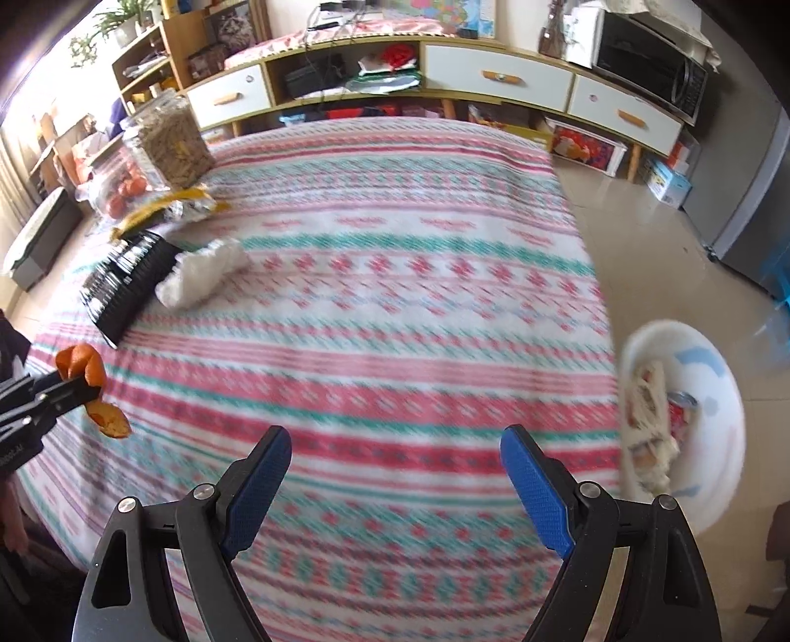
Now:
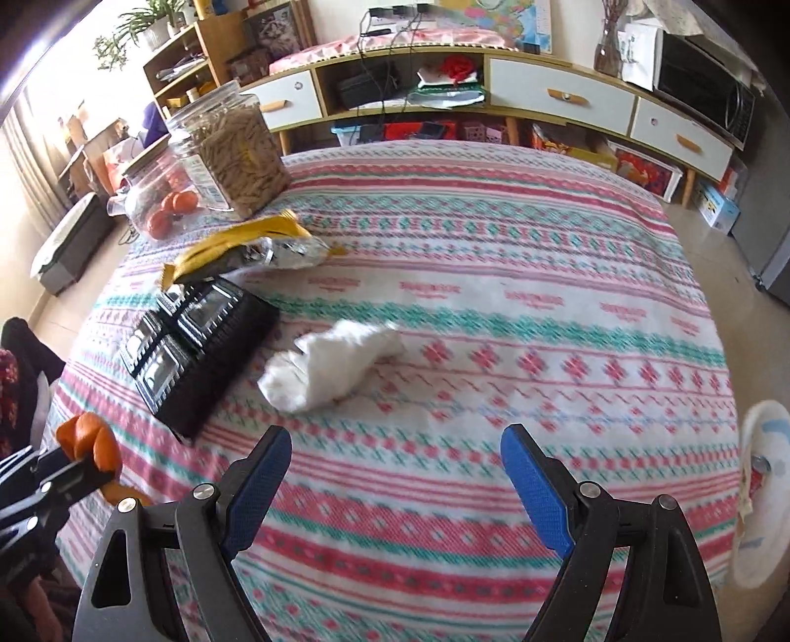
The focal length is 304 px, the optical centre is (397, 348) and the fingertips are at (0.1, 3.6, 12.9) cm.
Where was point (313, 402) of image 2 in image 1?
[185, 297]
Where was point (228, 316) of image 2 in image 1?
[148, 253]
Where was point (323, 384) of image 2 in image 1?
[192, 286]
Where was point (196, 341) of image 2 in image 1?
[126, 271]
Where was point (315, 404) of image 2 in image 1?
[187, 300]
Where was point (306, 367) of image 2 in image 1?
[182, 274]
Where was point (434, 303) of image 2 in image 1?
[281, 232]
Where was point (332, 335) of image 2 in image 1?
[198, 253]
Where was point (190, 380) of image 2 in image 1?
[122, 300]
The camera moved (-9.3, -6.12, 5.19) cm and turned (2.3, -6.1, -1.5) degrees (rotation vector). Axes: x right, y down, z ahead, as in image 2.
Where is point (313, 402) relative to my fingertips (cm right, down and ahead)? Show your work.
Same point in image 1: (185, 297)
Lens distortion: too large to triangulate
Depth ~ 14.7 cm
Right of the camera ~ -4.2 cm
Down from the camera ~ 2.7 cm
Offset = (right, down, depth) - fingertips = (-4.2, 2.7, 14.7) - (0.1, 3.6, 12.9) = (-4.3, -0.9, 1.8) cm
Between the fingers? no
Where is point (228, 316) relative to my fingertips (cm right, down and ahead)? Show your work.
Same point in image 1: (148, 253)
Lens distortion: too large to triangulate
Depth ~ 16.1 cm
Right of the camera ~ -10.0 cm
Down from the camera ~ -1.9 cm
Offset = (right, down, depth) - fingertips = (-10.0, -1.9, 16.1) - (0.1, 3.6, 12.9) = (-10.1, -5.5, 3.2) cm
Between the fingers? no
